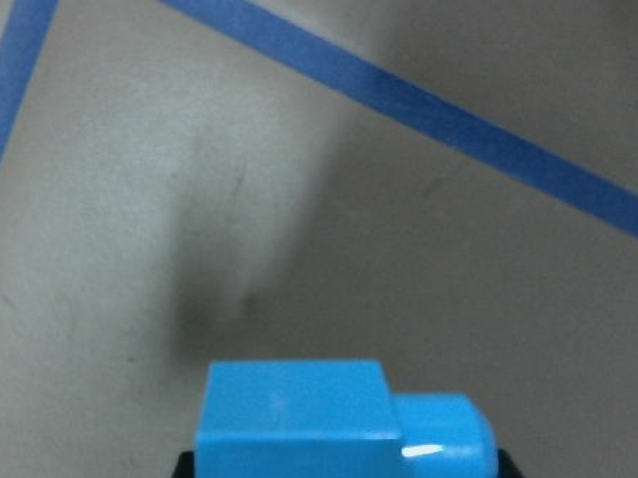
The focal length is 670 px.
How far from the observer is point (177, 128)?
172 mm

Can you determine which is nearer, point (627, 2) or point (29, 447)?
point (627, 2)

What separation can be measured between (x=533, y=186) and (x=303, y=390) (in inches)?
3.50

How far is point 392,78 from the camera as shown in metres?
0.17

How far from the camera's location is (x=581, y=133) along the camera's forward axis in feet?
0.58

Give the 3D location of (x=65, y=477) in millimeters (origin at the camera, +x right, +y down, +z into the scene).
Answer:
(-75, 71, 196)

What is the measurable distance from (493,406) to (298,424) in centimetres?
9.5

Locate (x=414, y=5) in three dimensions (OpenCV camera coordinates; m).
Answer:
(0.023, -0.058, 0.166)

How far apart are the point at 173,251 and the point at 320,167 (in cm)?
4.6

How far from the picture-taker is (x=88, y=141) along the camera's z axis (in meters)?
0.17

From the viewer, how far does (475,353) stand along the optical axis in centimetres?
19.1

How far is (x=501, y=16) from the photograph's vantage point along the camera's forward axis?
0.550ft

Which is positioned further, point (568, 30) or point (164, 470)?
point (164, 470)

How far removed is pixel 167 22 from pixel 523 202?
4.06 inches

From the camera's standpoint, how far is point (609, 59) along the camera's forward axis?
171 millimetres

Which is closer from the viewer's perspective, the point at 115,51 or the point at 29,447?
the point at 115,51

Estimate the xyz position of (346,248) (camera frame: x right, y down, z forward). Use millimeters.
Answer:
(7, 3, 182)

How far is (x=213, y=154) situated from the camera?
174mm

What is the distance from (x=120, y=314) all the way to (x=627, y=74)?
148 mm

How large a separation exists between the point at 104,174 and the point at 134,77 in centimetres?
2.7

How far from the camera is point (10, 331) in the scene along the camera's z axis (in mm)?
184
